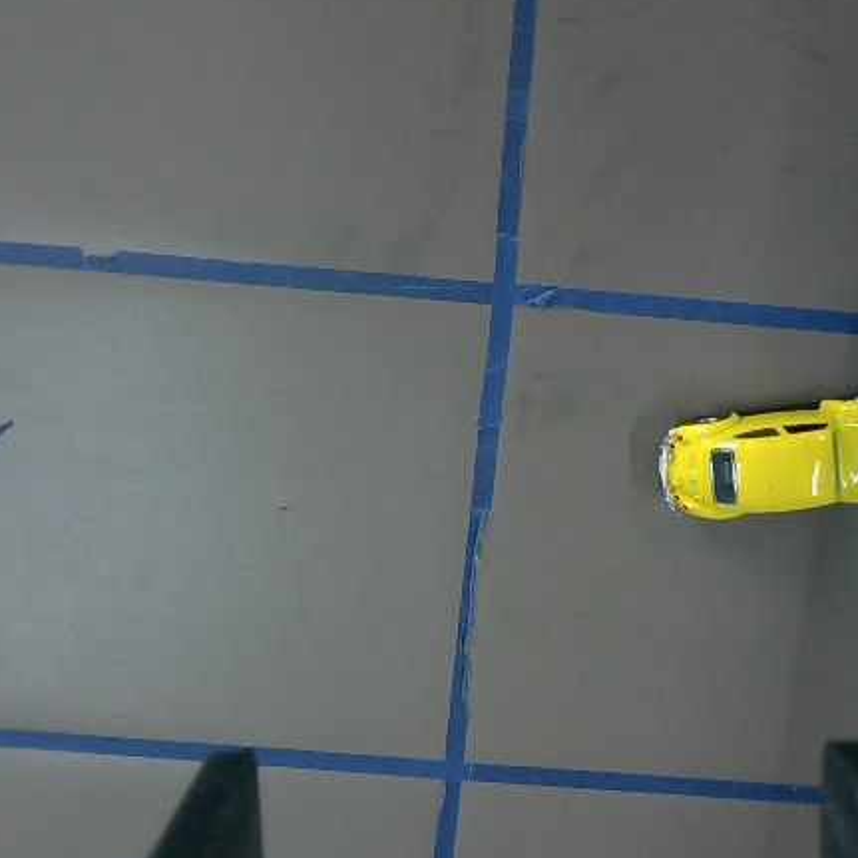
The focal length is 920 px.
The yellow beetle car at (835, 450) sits 11.7 in from the gripper's fingertips.
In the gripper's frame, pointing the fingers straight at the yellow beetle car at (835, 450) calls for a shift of 6.0 in to the right and 1.0 in up.
